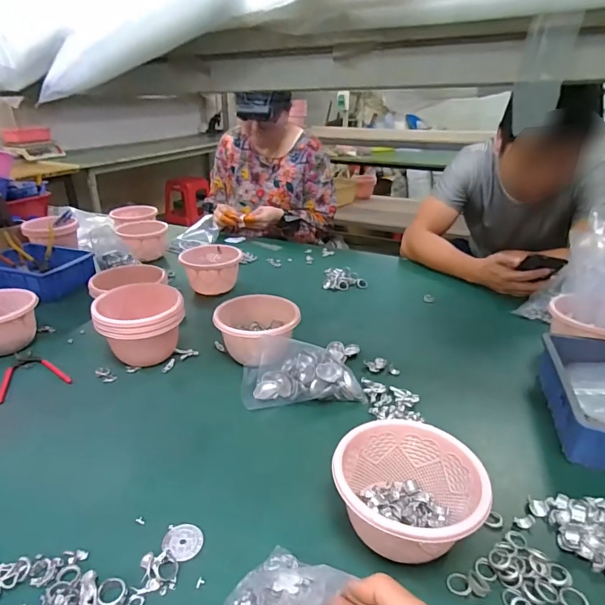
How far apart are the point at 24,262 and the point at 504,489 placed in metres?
1.166

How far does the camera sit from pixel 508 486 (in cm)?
50.5

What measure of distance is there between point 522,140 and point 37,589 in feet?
3.852

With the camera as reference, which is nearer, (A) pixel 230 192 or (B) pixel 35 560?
(B) pixel 35 560

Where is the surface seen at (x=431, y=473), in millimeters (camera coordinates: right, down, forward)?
(149, 200, 476)

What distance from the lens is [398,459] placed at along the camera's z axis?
48.9 centimetres

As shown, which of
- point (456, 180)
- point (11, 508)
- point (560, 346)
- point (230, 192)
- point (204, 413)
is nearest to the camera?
point (11, 508)

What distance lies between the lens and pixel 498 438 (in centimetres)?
59.6

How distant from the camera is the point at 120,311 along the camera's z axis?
0.724 m

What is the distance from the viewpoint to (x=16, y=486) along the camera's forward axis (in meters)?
0.478

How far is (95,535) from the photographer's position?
426 millimetres

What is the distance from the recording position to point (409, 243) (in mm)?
1174

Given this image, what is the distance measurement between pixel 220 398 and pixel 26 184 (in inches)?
51.09

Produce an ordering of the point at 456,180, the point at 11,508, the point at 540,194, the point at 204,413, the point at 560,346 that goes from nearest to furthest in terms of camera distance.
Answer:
the point at 11,508
the point at 204,413
the point at 560,346
the point at 540,194
the point at 456,180

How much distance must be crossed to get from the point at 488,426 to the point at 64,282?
3.164 ft

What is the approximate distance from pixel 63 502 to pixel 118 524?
8.3 centimetres

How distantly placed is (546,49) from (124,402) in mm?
645

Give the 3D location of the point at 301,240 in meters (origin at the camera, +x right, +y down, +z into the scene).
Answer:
(-0.008, -0.207, 1.466)

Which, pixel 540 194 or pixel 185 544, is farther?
pixel 540 194

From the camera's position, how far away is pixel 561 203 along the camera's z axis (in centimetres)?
111.2

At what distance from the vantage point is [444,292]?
1023 mm

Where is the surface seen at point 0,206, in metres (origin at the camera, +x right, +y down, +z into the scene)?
(-0.832, -0.259, 1.131)

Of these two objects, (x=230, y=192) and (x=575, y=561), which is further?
(x=230, y=192)
